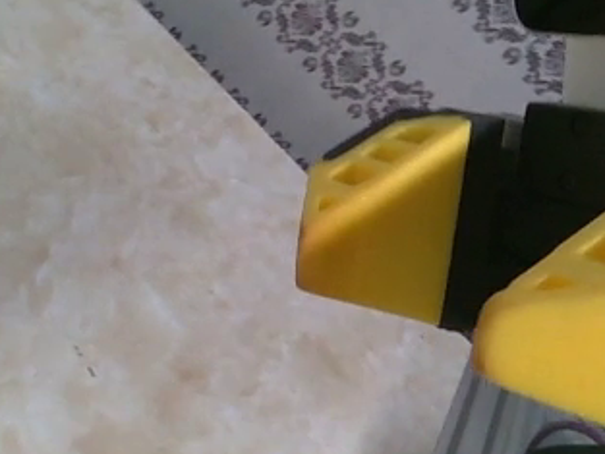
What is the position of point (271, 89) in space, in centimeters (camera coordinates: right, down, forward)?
(-3.0, -12.9, 73.0)

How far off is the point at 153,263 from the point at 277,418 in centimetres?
12.8

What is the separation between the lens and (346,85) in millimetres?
709

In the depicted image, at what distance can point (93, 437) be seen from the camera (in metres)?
0.386

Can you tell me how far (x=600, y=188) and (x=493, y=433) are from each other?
47.0 centimetres

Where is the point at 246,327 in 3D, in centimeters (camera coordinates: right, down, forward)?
(-3.8, 6.8, 51.3)

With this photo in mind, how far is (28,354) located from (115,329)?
2.39 inches

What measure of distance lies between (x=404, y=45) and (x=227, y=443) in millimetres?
391

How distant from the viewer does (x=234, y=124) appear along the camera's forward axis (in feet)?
2.155

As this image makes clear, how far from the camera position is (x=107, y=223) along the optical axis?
19.16 inches

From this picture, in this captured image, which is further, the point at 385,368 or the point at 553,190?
the point at 385,368

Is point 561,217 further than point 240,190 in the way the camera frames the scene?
No

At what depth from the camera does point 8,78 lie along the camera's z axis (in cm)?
50.8

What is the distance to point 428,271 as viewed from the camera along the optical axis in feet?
0.677

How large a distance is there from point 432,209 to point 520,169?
3.2 cm

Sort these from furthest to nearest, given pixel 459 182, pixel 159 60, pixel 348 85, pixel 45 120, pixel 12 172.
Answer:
1. pixel 348 85
2. pixel 159 60
3. pixel 45 120
4. pixel 12 172
5. pixel 459 182

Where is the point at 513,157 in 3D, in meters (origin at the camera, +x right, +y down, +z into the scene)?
(0.059, -0.019, 0.219)

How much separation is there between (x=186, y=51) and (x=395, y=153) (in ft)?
1.887

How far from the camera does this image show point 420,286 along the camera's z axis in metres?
0.205

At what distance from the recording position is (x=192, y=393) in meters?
0.447

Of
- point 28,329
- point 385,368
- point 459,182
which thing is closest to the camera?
point 459,182

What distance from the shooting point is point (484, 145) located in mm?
209

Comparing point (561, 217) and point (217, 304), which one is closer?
point (561, 217)
